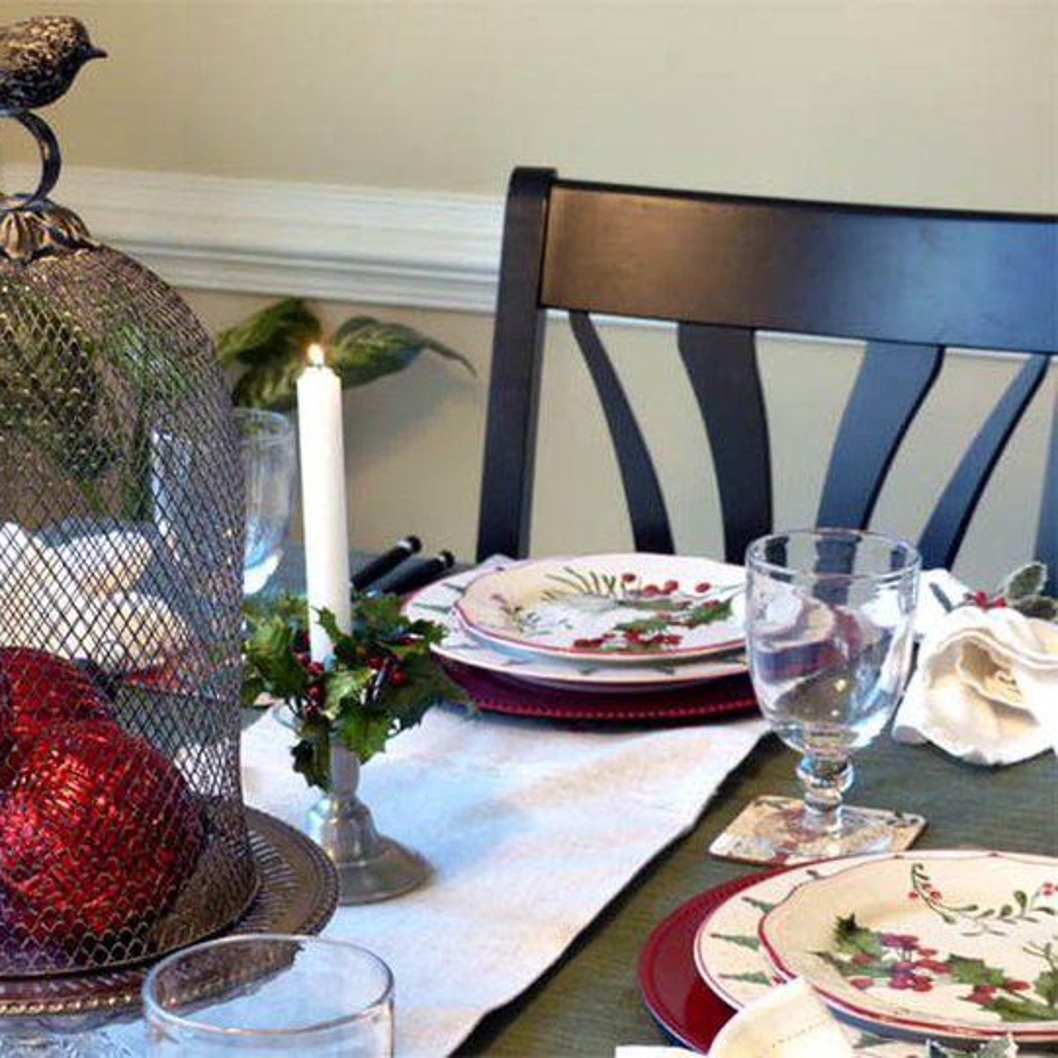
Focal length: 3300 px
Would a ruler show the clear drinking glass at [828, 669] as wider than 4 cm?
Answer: yes
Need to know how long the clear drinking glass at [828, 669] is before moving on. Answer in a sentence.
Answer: In real life, the clear drinking glass at [828, 669] is about 18 cm long.
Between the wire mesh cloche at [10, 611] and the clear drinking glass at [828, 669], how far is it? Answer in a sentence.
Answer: The wire mesh cloche at [10, 611] lies at a distance from the clear drinking glass at [828, 669] of about 51 cm.
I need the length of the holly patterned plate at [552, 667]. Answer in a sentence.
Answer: Measured end to end, the holly patterned plate at [552, 667] is approximately 22 cm.
